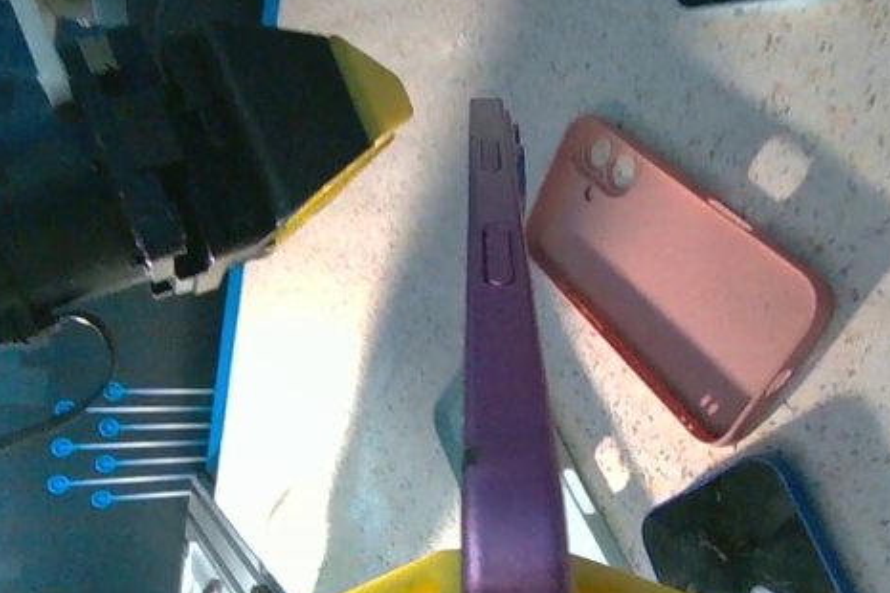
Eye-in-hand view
Is the width of the pink phone case at 712,314 above 200 mm? Reply YES or NO.
NO.
Which is nearer to us in this shot, the purple phone at 515,555 or the pink phone case at 712,314?
It's the purple phone.
What is the Euclidean distance between the pink phone case at 712,314 and the purple phone at 515,555? In mm, please.
Roughly 240 mm in a straight line.
